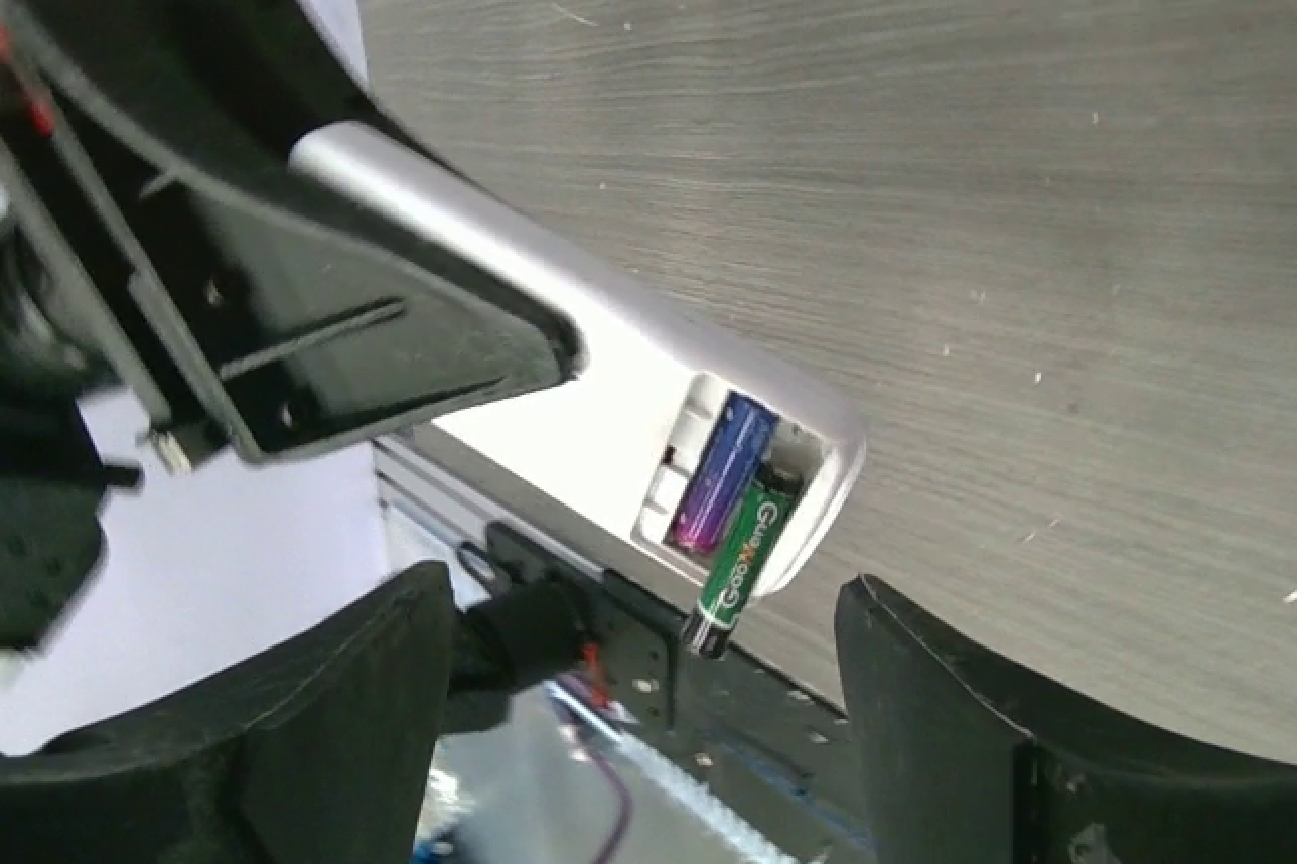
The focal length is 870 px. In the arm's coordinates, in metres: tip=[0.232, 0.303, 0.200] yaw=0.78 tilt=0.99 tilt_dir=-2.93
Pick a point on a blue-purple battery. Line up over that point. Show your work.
Blue-purple battery: at (742, 434)
Going straight down, the gripper lands at: (796, 525)
Gap right in the picture ~ -0.009 m
Gap up in the picture ~ 0.018 m
Picture right, in the arm's axes = (cos(yaw), sin(yaw)) = (cos(0.78), sin(0.78)) = (0.711, 0.703)
Picture up, in the arm's axes = (-sin(yaw), cos(yaw)) = (-0.703, 0.711)
Move = gap right * picture right + gap up * picture up = -0.009 * (0.711, 0.703) + 0.018 * (-0.703, 0.711) = (-0.019, 0.006) m
New position = tip + move = (0.232, 0.303) + (-0.019, 0.006) = (0.213, 0.309) m
Length of the move = sqrt((-0.019)**2 + 0.006**2) = 0.01992 m
Lined up before moving (within 0.02 m)? 0.01992 < 0.02, so yes
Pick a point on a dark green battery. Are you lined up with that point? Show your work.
Dark green battery: at (772, 494)
Going straight down, the gripper lands at: (796, 525)
Gap right in the picture ~ -0.004 m
Gap up in the picture ~ 0.006 m
Picture right, in the arm's axes = (cos(yaw), sin(yaw)) = (cos(0.78), sin(0.78)) = (0.711, 0.703)
Picture up, in the arm's axes = (-sin(yaw), cos(yaw)) = (-0.703, 0.711)
Move = gap right * picture right + gap up * picture up = -0.004 * (0.711, 0.703) + 0.006 * (-0.703, 0.711) = (-0.007, 0.001) m
New position = tip + move = (0.232, 0.303) + (-0.007, 0.001) = (0.225, 0.304) m
Length of the move = sqrt((-0.007)**2 + 0.001**2) = 0.007 m
Lined up (within 0.02 m)? 0.007 < 0.02, so yes
